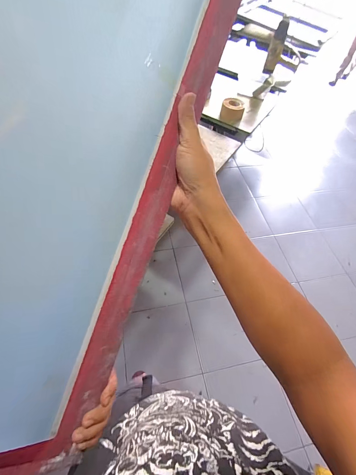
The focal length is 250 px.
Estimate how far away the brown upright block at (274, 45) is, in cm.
130.6
